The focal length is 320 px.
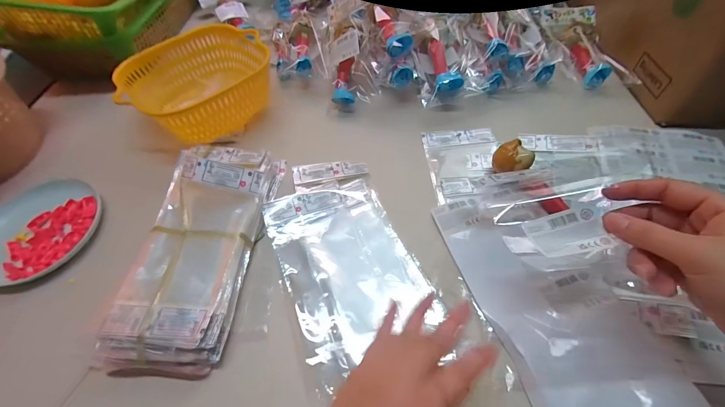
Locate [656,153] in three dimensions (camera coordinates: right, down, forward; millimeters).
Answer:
(358, -61, 390)

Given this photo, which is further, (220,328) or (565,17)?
(565,17)

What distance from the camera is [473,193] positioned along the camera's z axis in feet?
1.301

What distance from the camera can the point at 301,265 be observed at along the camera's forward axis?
358mm

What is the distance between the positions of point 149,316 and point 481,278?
332 millimetres

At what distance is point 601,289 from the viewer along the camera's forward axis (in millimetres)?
309

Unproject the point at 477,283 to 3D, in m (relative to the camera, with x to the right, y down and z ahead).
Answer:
(0.121, 0.085, 0.337)

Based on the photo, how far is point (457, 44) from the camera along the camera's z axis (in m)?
0.485

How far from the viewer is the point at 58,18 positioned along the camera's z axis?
1.526 feet

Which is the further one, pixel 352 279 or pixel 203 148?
pixel 203 148

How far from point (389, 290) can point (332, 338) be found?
74 millimetres

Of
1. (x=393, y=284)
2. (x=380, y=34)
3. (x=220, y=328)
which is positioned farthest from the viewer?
(x=380, y=34)

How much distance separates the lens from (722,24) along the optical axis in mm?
345

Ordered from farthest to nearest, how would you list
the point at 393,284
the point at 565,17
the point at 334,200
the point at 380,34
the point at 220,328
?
1. the point at 565,17
2. the point at 380,34
3. the point at 334,200
4. the point at 393,284
5. the point at 220,328

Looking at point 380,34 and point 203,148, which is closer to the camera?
point 203,148

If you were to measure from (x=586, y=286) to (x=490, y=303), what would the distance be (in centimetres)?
9.3

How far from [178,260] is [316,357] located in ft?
0.582

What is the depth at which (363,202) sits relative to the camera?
0.399 metres

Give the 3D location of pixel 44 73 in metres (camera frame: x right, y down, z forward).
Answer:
(-0.570, -0.233, 0.573)

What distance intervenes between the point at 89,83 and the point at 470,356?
0.862 metres

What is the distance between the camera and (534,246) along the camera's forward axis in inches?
10.19

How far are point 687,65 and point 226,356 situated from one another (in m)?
0.622

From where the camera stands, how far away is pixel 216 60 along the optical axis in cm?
54.9
